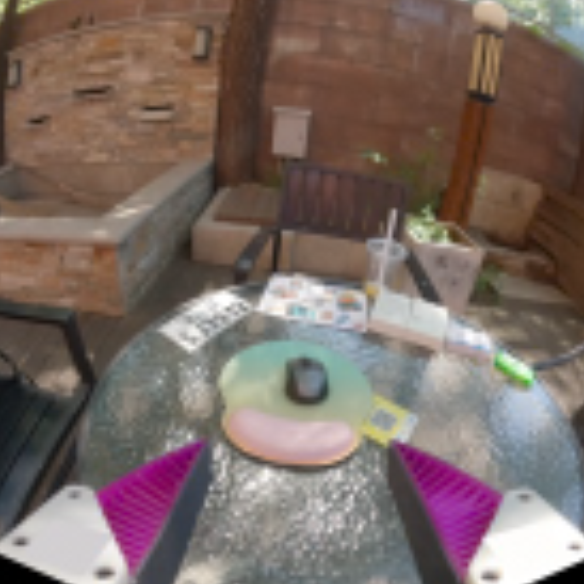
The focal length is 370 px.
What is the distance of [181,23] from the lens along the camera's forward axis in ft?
8.189

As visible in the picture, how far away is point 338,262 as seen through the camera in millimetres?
2409

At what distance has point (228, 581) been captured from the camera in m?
0.283

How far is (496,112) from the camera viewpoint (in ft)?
9.700

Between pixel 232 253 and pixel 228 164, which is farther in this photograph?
pixel 228 164

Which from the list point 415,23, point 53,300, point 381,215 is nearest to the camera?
point 381,215

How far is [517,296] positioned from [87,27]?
4546mm

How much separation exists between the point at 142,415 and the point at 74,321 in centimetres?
43.2

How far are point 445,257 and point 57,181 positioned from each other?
3.702m

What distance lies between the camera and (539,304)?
249.6cm

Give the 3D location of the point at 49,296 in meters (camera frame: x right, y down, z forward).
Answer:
(-1.368, 0.007, 1.777)

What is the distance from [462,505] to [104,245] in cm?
180.7

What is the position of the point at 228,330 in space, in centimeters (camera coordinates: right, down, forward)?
(-11.2, 6.6, 64.3)

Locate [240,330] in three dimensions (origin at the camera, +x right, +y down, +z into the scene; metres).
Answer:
(-0.090, 0.066, 0.648)

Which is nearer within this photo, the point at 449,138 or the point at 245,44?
the point at 245,44

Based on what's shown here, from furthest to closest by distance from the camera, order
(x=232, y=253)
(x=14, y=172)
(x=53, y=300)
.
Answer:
(x=14, y=172)
(x=232, y=253)
(x=53, y=300)

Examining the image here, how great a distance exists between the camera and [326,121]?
10.429ft

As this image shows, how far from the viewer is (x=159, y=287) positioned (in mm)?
2108

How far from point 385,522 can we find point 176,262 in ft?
7.470

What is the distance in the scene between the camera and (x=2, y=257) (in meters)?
1.664

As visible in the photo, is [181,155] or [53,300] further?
[181,155]

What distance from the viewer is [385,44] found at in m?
2.755

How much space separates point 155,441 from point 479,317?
2.270m
